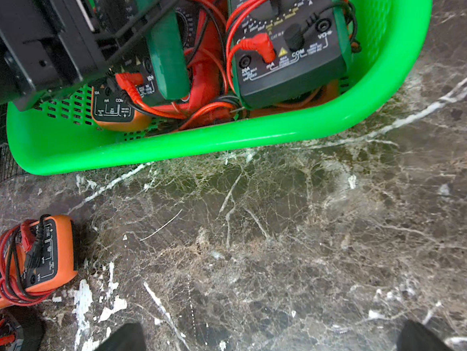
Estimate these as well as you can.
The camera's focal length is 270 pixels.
### From this camera angle, which side of the orange meter located at (x=19, y=260) should you search to find the green-black meter located at (x=284, y=26): right or left?
(A) right (B) left
(A) right

### Which wording, farther from or closer to, turns 'the orange meter located at (x=19, y=260) is ___ the lens than the green-black meter located at (x=284, y=26)' into an incorrect statement?
(A) closer to (B) farther from
(A) closer to

### Which way should the wrist camera pan, right or left, to bring the orange meter located at (x=19, y=260) to the middle of the image?
(A) left (B) right
(A) left

